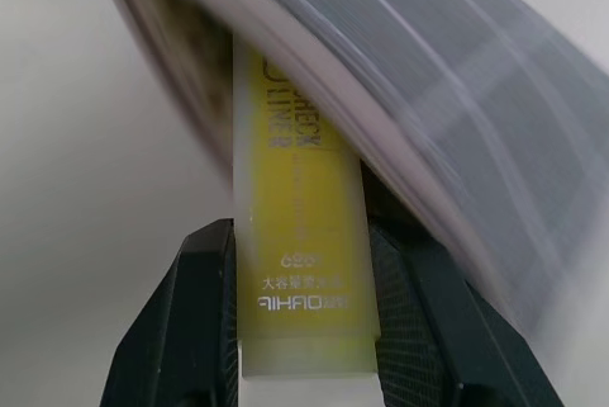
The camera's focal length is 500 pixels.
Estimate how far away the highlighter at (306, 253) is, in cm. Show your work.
Physical span ≈ 4.9 cm
Edge pixels: (302, 96), (310, 375)
Span in the image = √((310 - 302)² + (375 - 96)²) = 279 px
Distance from the camera = focal length · physical span / span in the image = 500 · 4.9 / 279 = 8.8 cm
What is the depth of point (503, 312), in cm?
7.6
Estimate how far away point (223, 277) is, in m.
0.07
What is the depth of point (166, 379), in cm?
6.1
